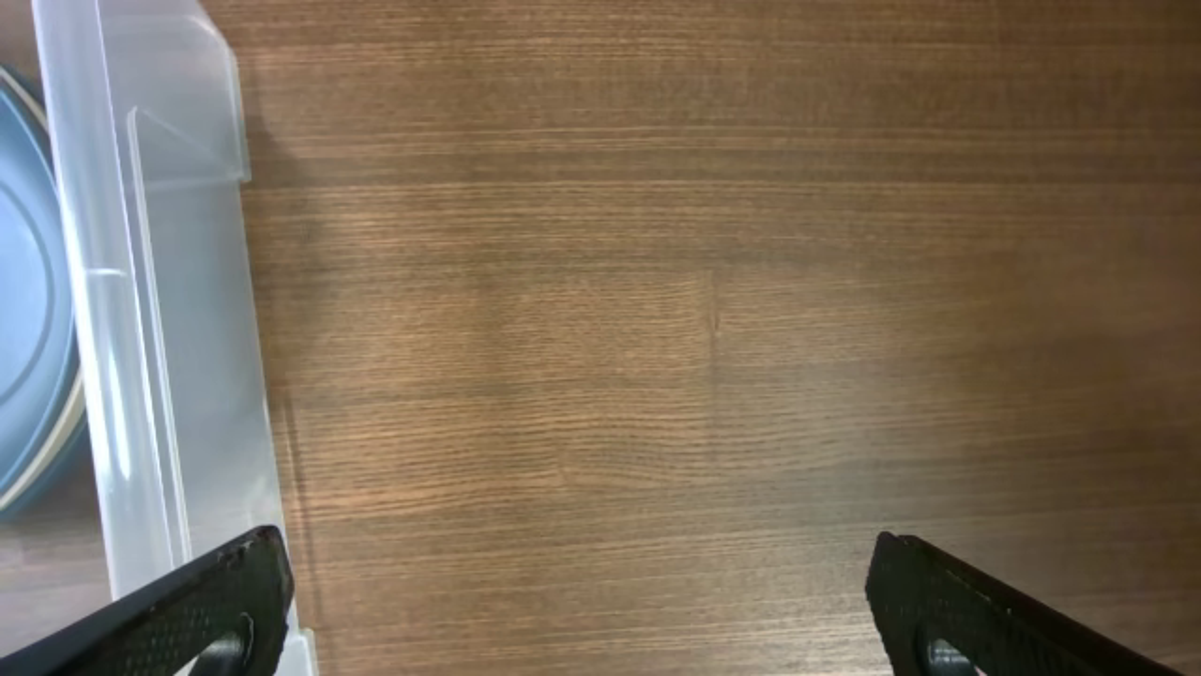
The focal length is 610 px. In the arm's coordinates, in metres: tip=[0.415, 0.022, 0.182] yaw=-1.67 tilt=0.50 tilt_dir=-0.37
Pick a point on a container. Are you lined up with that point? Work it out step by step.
Container: pixel (139, 66)
Going straight down, the gripper lands at: (536, 430)
Error right in the image ≈ -0.117 m
Error up in the image ≈ 0.111 m
Image right, in the arm's axes = (cos(yaw), sin(yaw)) = (cos(-1.67), sin(-1.67)) = (-0.099, -0.995)
Image up, in the arm's axes = (-sin(yaw), cos(yaw)) = (0.995, -0.099)
Move = error right × image right + error up × image up = -0.117 × (-0.099, -0.995) + 0.111 × (0.995, -0.099) = (0.122, 0.105) m
Goal = tip + move = (0.415, 0.022) + (0.122, 0.105) = (0.537, 0.127) m
Distance to move = √(0.122² + 0.105²) = 0.161 m
Lined up (within 0.02 m)? 0.161 ≥ 0.02, so no
